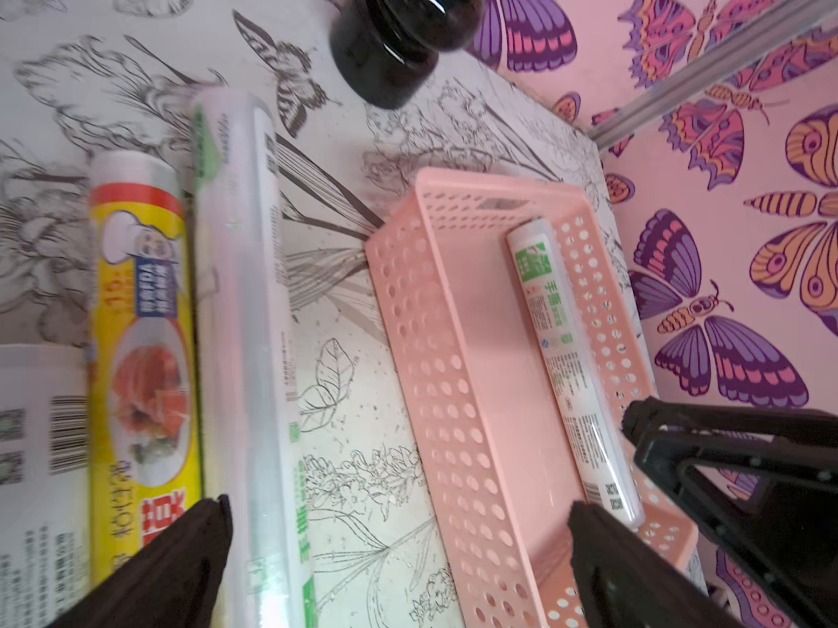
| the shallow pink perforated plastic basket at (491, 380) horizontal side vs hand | right |
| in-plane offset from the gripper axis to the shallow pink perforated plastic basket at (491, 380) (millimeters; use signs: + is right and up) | [85, -113] |
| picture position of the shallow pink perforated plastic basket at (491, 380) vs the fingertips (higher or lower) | higher |
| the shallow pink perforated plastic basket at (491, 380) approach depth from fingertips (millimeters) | 213 |
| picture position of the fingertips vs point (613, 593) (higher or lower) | higher |
